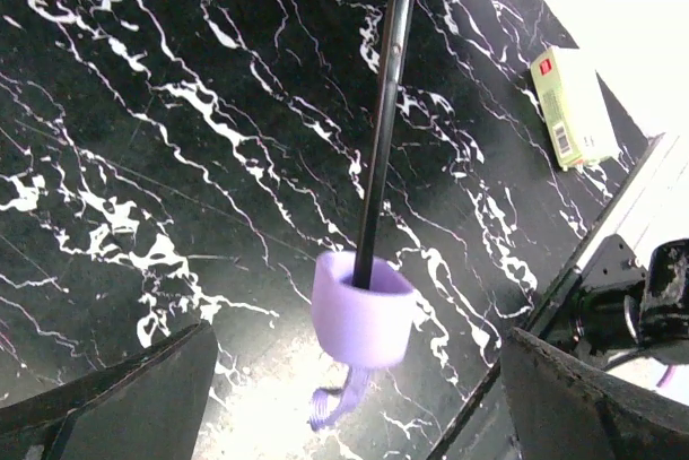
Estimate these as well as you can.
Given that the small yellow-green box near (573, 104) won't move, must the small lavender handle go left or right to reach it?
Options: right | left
right

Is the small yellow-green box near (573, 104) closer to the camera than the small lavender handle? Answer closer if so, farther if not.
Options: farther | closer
farther

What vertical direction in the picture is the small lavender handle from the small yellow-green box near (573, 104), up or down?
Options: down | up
down

